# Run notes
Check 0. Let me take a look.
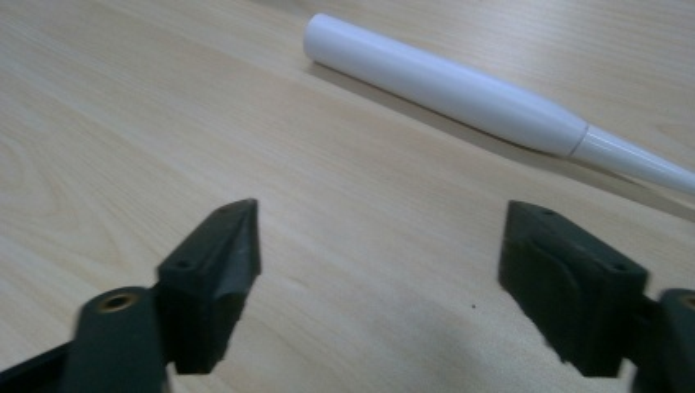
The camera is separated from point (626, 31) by 0.22 m.
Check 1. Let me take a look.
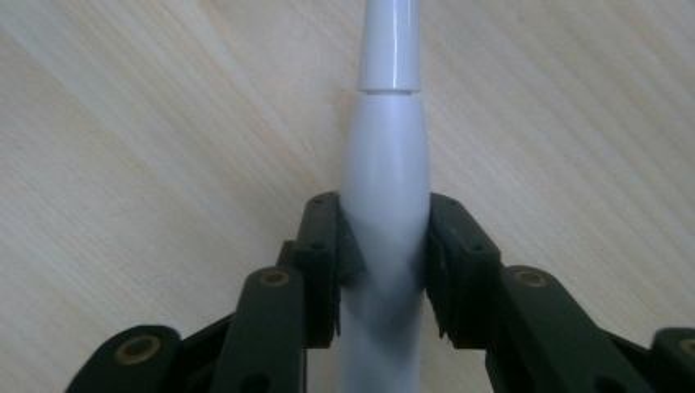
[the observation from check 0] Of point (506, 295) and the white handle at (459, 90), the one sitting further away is the white handle at (459, 90).
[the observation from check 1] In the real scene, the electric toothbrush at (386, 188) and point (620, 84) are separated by 0.12 m, point to point.
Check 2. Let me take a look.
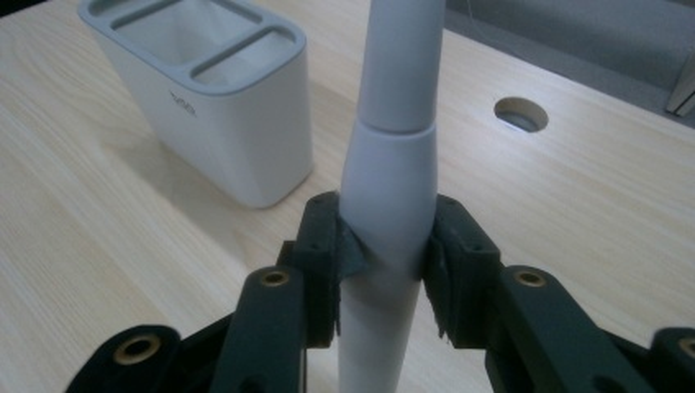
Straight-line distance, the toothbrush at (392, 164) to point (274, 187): 0.19 m.
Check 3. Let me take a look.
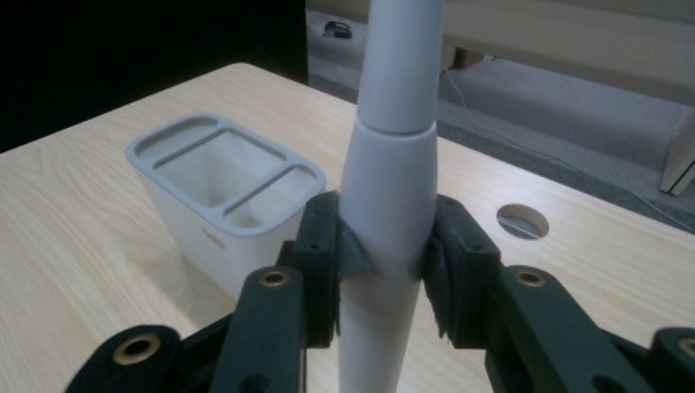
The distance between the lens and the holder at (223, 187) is 0.33 m.
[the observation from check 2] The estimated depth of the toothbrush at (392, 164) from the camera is 0.08 m.
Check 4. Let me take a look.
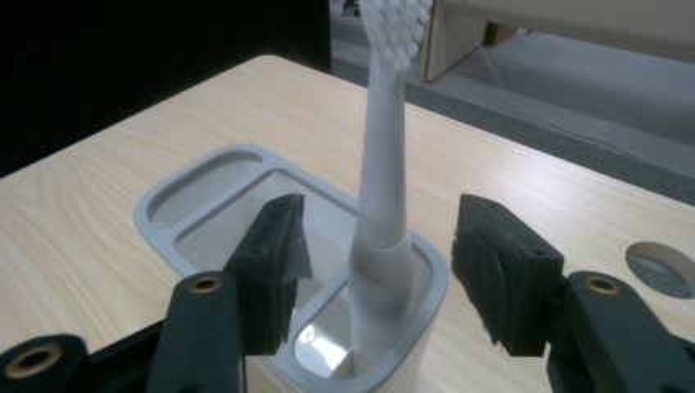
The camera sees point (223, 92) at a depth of 0.48 m.
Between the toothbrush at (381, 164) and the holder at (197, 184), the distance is 0.14 m.
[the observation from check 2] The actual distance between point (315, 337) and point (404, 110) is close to 0.05 m.
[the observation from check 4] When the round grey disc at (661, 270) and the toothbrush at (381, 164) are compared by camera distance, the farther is the round grey disc.
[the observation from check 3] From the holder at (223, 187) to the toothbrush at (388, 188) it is 0.28 m.
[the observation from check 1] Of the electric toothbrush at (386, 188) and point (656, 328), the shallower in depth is the electric toothbrush at (386, 188).
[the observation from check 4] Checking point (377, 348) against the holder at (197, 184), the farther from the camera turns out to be the holder at (197, 184).
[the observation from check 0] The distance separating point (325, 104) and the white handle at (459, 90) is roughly 0.07 m.
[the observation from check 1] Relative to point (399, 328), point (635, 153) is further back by 0.05 m.
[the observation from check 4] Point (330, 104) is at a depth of 0.45 m.
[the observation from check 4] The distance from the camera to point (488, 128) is 1.51 m.
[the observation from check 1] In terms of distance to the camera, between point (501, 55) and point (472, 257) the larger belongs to point (501, 55).
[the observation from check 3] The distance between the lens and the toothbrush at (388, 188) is 0.08 m.
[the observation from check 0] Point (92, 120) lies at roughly 0.21 m from the camera.
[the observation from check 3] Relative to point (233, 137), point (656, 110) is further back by 1.56 m.
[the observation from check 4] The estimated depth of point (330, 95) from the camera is 0.46 m.
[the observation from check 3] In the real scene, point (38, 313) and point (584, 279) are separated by 0.46 m, point to point.
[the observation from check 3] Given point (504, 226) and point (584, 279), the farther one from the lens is point (504, 226).
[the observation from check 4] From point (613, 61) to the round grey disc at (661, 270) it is 2.10 m.
